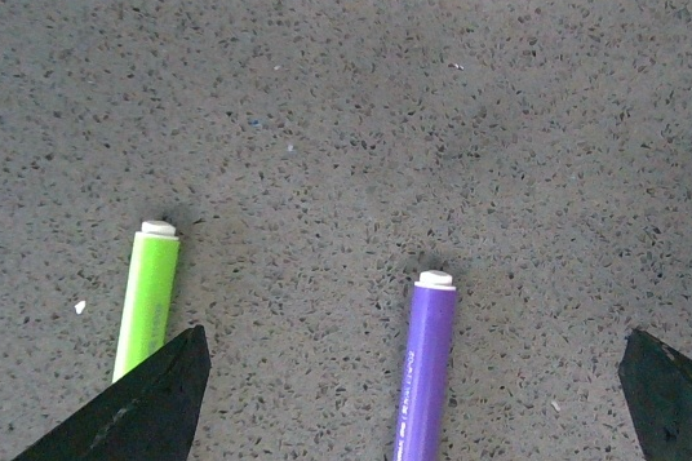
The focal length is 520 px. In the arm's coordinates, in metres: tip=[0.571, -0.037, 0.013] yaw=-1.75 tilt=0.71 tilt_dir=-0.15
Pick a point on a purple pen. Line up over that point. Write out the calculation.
Purple pen: pixel (420, 400)
Spot straight below the gripper: (389, 344)
Error right in the picture ≈ 0.011 m
Error up in the picture ≈ -0.019 m
Picture right, in the arm's axes = (cos(yaw), sin(yaw)) = (cos(-1.75), sin(-1.75)) = (-0.178, -0.984)
Picture up, in the arm's axes = (-sin(yaw), cos(yaw)) = (0.984, -0.178)
Move = error right × picture right + error up × picture up = 0.011 × (-0.178, -0.984) + (-0.019) × (0.984, -0.178) = (-0.021, -0.007) m
New position = tip + move = (0.571, -0.037) + (-0.021, -0.007) = (0.550, -0.044) m
Length of the move = √((-0.021)² + (-0.007)²) = 0.022 m
Lined up to begin with (within 0.02 m)? 0.022 ≥ 0.02, so no
